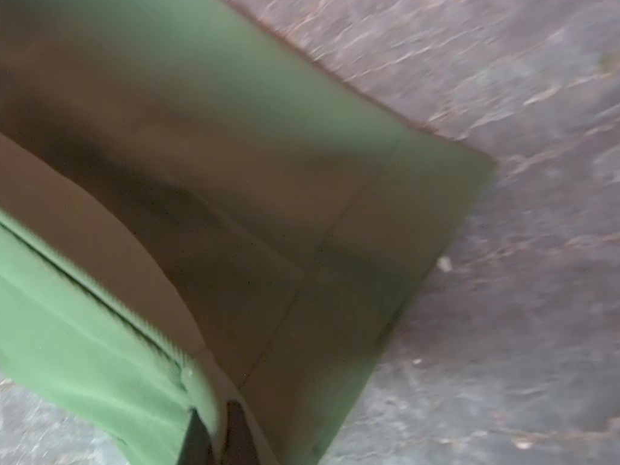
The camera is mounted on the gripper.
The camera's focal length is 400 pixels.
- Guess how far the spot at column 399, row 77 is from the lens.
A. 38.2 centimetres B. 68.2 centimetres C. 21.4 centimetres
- C. 21.4 centimetres
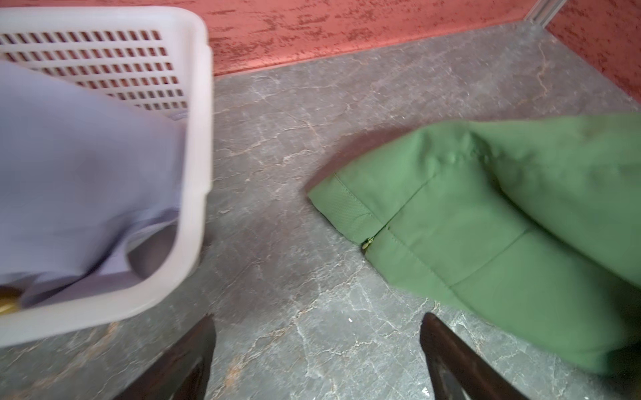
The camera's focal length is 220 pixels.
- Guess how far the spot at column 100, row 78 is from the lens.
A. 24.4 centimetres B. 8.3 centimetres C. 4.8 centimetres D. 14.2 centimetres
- A. 24.4 centimetres
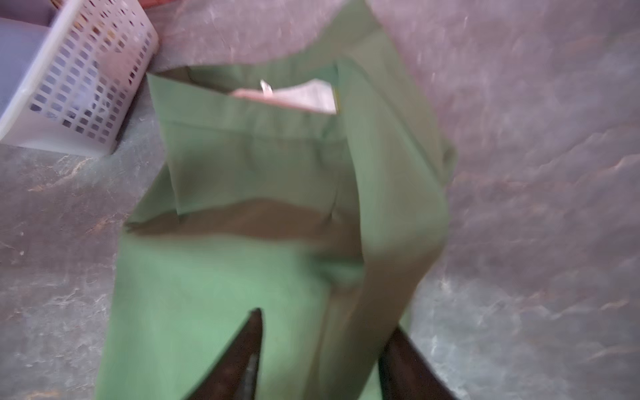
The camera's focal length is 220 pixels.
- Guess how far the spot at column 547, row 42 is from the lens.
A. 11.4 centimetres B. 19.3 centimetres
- B. 19.3 centimetres
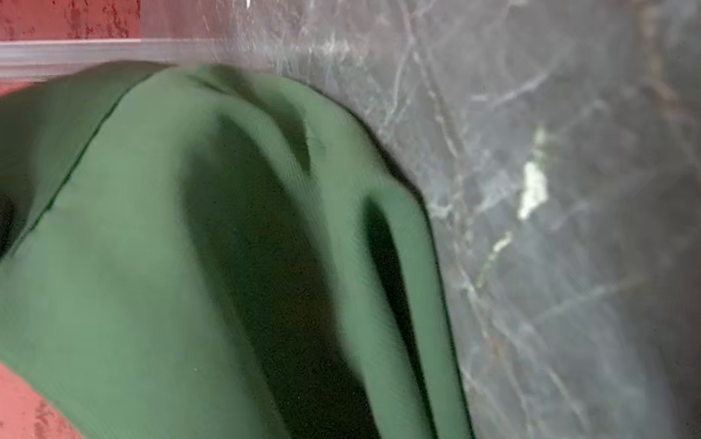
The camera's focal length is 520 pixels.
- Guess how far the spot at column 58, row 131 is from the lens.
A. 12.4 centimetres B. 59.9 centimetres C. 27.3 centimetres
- A. 12.4 centimetres
